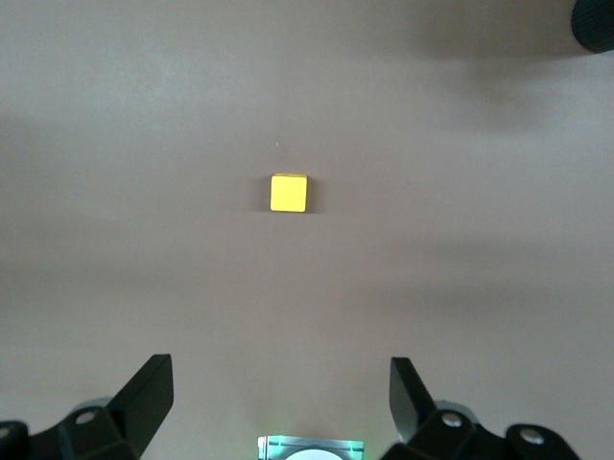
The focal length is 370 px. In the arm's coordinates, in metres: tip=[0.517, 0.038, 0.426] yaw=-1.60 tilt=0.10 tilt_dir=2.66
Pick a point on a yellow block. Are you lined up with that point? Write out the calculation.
Yellow block: pixel (289, 187)
Where the gripper would land: (311, 214)
Error right in the image: about -0.029 m
Error up in the image: about 0.046 m
Image right, in the arm's axes = (cos(yaw), sin(yaw)) = (cos(-1.60), sin(-1.60)) = (-0.029, -1.000)
Image up, in the arm's axes = (-sin(yaw), cos(yaw)) = (1.000, -0.029)
Move = error right * image right + error up * image up = -0.029 * (-0.029, -1.000) + 0.046 * (1.000, -0.029) = (0.047, 0.028) m
New position = tip + move = (0.517, 0.038) + (0.047, 0.028) = (0.564, 0.066) m
Distance to move = sqrt(0.047^2 + 0.028^2) = 0.055 m
Lined up (within 0.02 m)? 0.055 >= 0.02, so no
